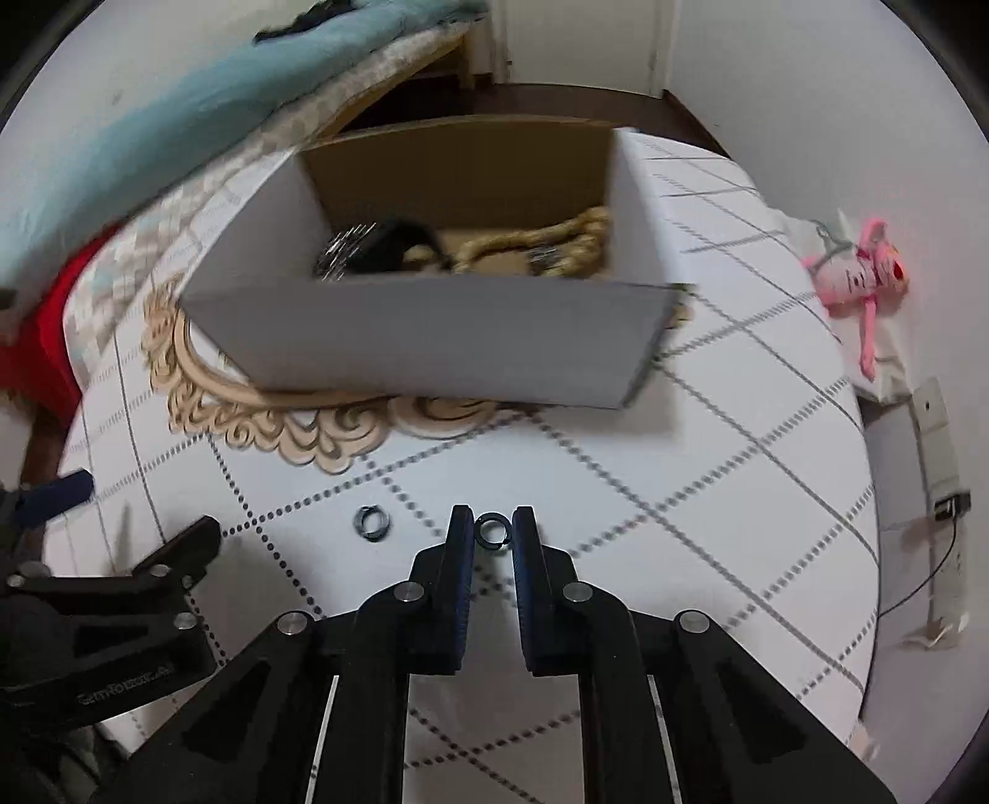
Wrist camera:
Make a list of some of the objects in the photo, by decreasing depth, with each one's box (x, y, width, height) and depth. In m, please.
1. beige braided rope: [453, 207, 157, 69], 0.171 m
2. white cardboard box: [180, 117, 501, 291], 0.102 m

